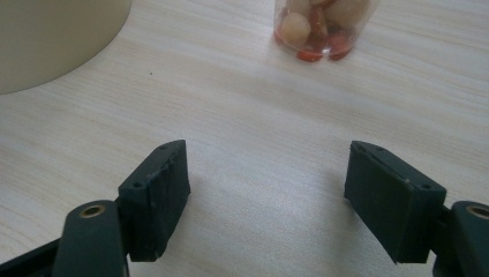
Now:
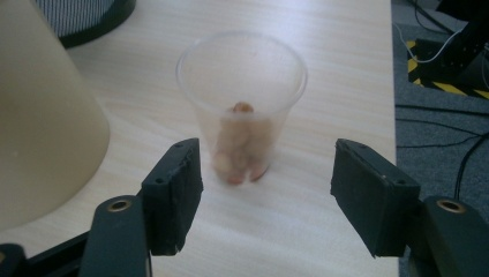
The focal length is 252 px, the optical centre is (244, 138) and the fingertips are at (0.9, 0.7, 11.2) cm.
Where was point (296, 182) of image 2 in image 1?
[396, 67]
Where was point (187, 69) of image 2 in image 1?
out of view
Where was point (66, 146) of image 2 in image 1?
out of view
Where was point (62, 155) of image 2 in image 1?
out of view
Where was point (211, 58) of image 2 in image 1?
out of view
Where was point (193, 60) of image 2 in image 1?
out of view
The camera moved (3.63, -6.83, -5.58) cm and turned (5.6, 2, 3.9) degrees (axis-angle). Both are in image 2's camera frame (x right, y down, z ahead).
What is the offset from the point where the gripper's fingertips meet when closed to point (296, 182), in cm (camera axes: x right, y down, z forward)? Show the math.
Match in image 1: (396, 67)
Lens distortion: small
Without the rotation = (396, 67) rotated by (-5.6, -2, -3.9) degrees = (377, 85)
Disparity in y = 85 - 182 = -97 px
Pixels from centre = 85 - 138 = -53 px
Depth = (focal length · move down - pixels from centre · move ahead) / disparity = (252 · (-6.83) - (-53) · (-5.58)) / (-97) = (-1721.16 - 295.74) / (-97) = -2016.9 / (-97) = 20.8 cm
Right of the camera = (x - centre x) · depth / focal length = (296 - 244) · 20.8 / 252 = 4.3 cm
Down from the camera = (y - centre y) · depth / focal length = (182 - 138) · 20.8 / 252 = 3.6 cm
From the fingertips = (right, down, depth) - fingertips = (4.3, 3.6, 20.8) - (0.9, 0.7, 11.2) = (3.4, 2.9, 9.6) cm
Between the fingers? no
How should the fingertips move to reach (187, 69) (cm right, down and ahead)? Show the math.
Match in image 1: out of view, so can't triangulate
Depth by eye ≈ 15.1 cm
Right of the camera = (x - centre x) · depth / focal length = (187 - 244) · 15.1 / 252 = -3.4 cm
Down from the camera = (y - centre y) · depth / focal length = (69 - 138) · 15.1 / 252 = -4.1 cm
From the fingertips = (right, down, depth) - fingertips = (-3.4, -4.1, 15.1) - (0.9, 0.7, 11.2) = (-4.3, -4.8, 3.9) cm
Between the fingers? no
